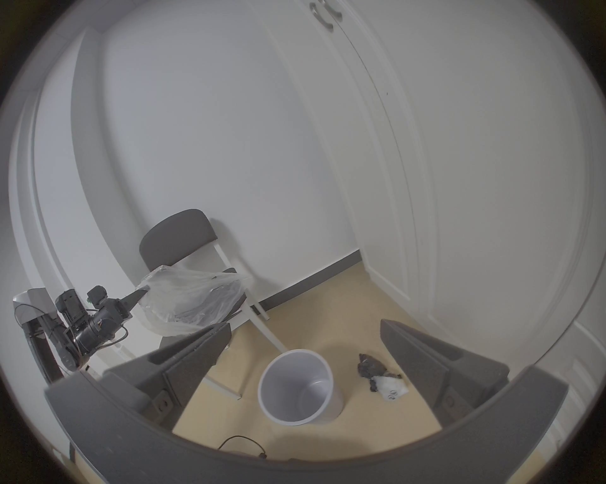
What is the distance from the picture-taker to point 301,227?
94.0cm

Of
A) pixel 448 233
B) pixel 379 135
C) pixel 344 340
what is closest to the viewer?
pixel 448 233

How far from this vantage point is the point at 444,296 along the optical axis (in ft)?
1.131

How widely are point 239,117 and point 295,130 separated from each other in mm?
299

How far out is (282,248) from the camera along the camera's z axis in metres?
0.953

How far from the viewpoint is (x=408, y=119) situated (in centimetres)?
22.6

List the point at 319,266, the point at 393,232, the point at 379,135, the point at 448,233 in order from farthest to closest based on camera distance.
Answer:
the point at 319,266 → the point at 393,232 → the point at 379,135 → the point at 448,233

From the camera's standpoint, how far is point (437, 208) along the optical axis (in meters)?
0.274

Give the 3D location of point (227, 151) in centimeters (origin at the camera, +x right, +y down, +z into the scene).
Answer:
(-38.1, -46.1, 71.5)

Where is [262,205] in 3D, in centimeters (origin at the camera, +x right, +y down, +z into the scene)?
(-21.4, -19.8, 84.9)

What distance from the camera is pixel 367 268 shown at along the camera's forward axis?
83.3 centimetres

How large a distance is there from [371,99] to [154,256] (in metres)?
0.992

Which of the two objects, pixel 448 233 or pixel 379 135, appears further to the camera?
pixel 379 135

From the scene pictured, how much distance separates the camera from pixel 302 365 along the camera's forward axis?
18.84 inches

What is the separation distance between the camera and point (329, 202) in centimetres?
92.7

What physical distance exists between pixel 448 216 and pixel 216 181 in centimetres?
92.5

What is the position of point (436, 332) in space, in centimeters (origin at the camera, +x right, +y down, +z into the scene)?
(46.9, 31.3, 42.5)

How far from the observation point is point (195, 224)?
68.5cm

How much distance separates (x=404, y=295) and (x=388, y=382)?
0.327m

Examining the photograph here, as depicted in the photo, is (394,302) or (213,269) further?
(213,269)

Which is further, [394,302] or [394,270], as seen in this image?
[394,302]

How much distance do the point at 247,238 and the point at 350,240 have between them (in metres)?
0.643

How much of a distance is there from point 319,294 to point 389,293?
425 millimetres
